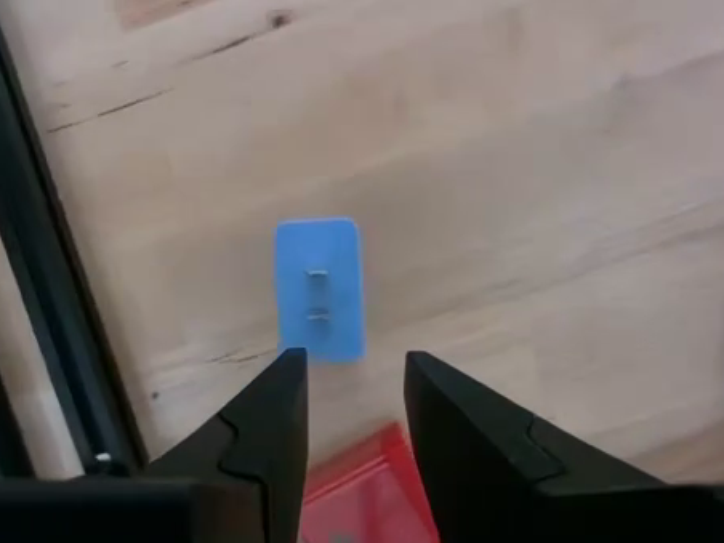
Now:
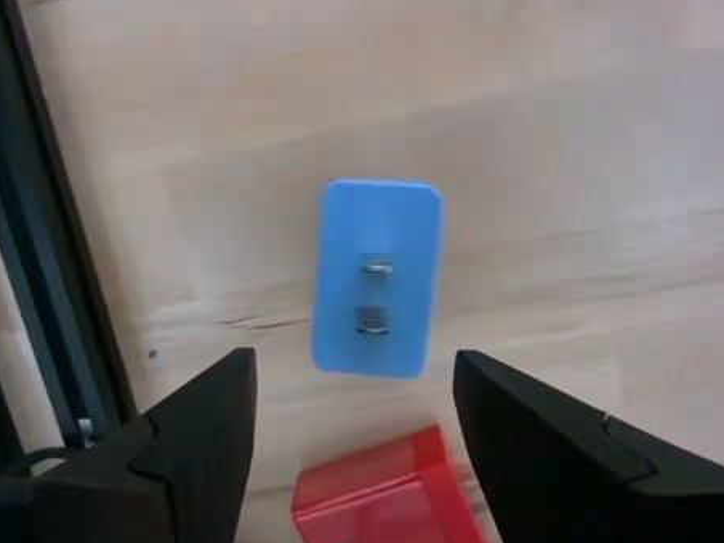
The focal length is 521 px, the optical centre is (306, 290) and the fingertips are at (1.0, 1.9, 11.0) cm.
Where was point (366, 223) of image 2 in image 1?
[306, 250]
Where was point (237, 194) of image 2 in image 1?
[214, 255]
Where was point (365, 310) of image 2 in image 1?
[313, 309]
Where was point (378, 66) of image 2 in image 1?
[312, 146]
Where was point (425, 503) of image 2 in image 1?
[395, 483]
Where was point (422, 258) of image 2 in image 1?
[348, 268]
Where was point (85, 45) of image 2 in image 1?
[92, 159]
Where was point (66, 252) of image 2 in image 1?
[83, 319]
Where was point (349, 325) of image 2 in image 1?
[303, 321]
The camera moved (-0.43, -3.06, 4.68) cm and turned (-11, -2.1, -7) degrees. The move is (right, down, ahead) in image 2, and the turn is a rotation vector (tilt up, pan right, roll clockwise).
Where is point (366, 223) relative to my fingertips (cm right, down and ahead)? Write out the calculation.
Same point in image 1: (306, 250)
Lens distortion: small
With the camera's turn undone = (306, 250) rotated by (11, 2.1, 7) degrees = (337, 148)
Shift in y = 148 - 223 = -75 px
Pixels from centre = 148 - 290 = -142 px
Depth = (focal length * move down - pixels from centre * move ahead) / shift = (521 * (-3.06) - (-142) * 4.68) / (-75) = (-1594.26 - (-664.56)) / (-75) = -929.7 / (-75) = 12.4 cm
Right of the camera = (x - centre x) * depth / focal length = (366 - 306) * 12.4 / 521 = 1.4 cm
Down from the camera = (y - centre y) * depth / focal length = (223 - 290) * 12.4 / 521 = -1.6 cm
Offset = (right, down, depth) - fingertips = (1.4, -1.6, 12.4) - (1.0, 1.9, 11.0) = (0.4, -3.5, 1.4) cm
Between the fingers? no
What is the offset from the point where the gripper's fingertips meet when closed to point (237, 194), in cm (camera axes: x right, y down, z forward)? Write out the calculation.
Same point in image 1: (214, 255)
Lens distortion: small
With the camera's turn undone = (214, 255) rotated by (11, 2.1, 7) degrees = (242, 142)
Shift in y = 142 - 194 = -52 px
Pixels from centre = 142 - 290 = -148 px
Depth = (focal length * move down - pixels from centre * move ahead) / shift = (521 * (-3.06) - (-148) * 4.68) / (-52) = (-1594.26 - (-692.64)) / (-52) = -901.62 / (-52) = 17.3 cm
Right of the camera = (x - centre x) * depth / focal length = (237 - 306) * 17.3 / 521 = -2.3 cm
Down from the camera = (y - centre y) * depth / focal length = (194 - 290) * 17.3 / 521 = -3.2 cm
Offset = (right, down, depth) - fingertips = (-2.3, -3.2, 17.3) - (1.0, 1.9, 11.0) = (-3.3, -5.1, 6.3) cm
Between the fingers? no
